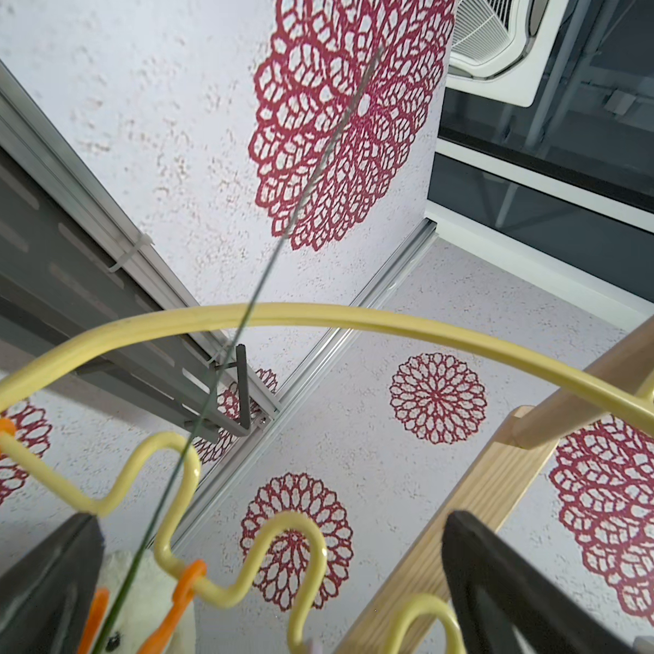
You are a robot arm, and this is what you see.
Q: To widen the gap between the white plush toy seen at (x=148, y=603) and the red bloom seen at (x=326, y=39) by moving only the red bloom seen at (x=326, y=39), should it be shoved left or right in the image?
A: Right.
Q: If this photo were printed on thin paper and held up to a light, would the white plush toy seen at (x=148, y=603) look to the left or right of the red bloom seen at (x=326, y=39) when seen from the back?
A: Right.
